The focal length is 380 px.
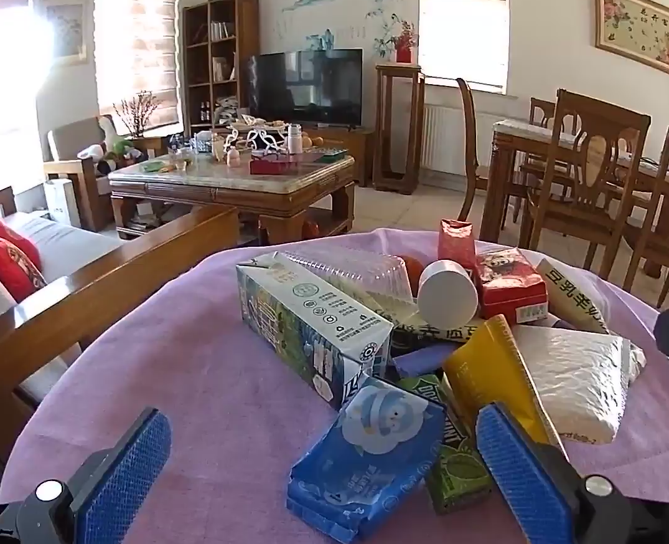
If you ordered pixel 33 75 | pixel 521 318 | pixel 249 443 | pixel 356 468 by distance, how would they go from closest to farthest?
1. pixel 356 468
2. pixel 249 443
3. pixel 521 318
4. pixel 33 75

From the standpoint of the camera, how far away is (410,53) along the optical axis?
112.44 inches

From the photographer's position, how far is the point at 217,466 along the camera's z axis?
0.178 metres

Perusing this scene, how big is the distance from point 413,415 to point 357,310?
8.0 centimetres

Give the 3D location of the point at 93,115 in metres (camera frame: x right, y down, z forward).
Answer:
(-2.253, -1.534, 2.908)

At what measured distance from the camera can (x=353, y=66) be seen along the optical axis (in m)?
3.182

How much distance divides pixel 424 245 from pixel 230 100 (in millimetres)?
4003

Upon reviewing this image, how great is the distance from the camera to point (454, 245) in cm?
31.3

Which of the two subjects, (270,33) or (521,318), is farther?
(270,33)

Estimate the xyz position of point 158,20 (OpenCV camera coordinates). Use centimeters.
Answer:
(-187.9, -280.3, 324.0)

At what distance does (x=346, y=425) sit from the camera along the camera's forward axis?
0.565 ft

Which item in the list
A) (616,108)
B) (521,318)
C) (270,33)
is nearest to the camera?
(521,318)

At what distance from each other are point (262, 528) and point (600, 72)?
3.882 metres

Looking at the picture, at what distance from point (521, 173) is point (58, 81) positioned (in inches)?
152.91

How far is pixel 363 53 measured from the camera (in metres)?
3.361

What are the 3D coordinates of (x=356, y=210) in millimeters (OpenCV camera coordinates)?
(160, -448, 2799)

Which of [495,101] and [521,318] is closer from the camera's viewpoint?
[521,318]

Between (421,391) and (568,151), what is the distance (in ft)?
5.342

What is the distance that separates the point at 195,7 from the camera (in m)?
3.376

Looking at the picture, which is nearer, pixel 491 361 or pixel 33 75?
pixel 491 361

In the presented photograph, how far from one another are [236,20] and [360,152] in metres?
2.015

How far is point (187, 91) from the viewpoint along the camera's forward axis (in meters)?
3.857

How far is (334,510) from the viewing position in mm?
145
